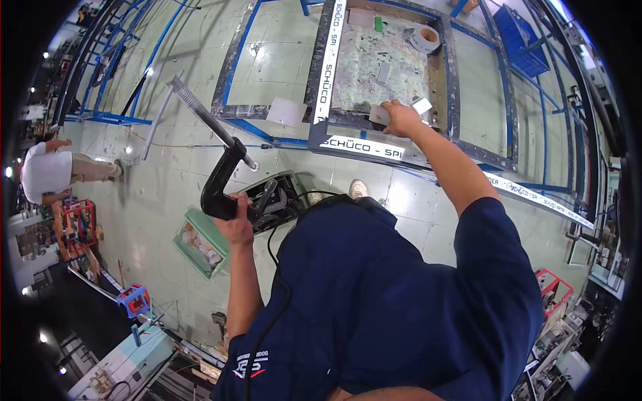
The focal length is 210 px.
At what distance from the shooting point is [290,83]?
136.5 centimetres

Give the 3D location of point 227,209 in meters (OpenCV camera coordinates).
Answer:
(-0.175, 0.010, 0.365)

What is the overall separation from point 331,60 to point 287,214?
0.983m

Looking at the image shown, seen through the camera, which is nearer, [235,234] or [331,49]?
[235,234]

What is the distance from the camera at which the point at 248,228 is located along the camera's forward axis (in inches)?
15.84

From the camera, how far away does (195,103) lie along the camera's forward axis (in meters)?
0.182

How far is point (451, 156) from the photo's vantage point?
1.092 feet

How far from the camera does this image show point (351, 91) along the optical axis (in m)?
0.658

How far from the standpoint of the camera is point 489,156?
544mm

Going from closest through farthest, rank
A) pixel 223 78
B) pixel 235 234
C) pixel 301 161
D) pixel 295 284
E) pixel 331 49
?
pixel 295 284, pixel 235 234, pixel 331 49, pixel 223 78, pixel 301 161

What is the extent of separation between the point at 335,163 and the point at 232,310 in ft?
3.893

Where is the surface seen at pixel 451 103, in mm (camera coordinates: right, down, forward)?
(453, -349, 534)

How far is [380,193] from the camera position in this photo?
1406mm

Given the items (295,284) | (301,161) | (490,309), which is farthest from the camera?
(301,161)

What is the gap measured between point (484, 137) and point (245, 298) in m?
1.979

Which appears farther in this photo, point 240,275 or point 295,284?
point 240,275

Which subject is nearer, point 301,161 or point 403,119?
point 403,119

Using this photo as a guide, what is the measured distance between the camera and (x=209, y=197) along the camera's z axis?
0.985ft

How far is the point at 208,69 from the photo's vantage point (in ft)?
4.559

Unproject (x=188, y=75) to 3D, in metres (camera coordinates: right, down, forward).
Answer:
(-1.300, -1.277, 1.413)

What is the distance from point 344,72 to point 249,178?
42.08 inches

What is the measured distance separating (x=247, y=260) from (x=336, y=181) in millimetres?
1081

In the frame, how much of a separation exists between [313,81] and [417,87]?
0.408m
